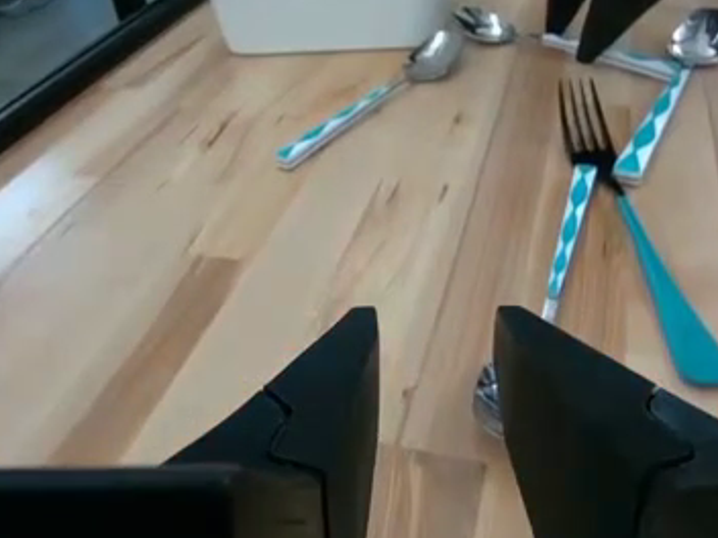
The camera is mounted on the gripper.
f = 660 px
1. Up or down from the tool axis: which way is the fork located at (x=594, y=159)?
Down.
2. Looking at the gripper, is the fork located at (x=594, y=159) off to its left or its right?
Right.
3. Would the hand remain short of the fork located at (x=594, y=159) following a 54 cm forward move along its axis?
No.
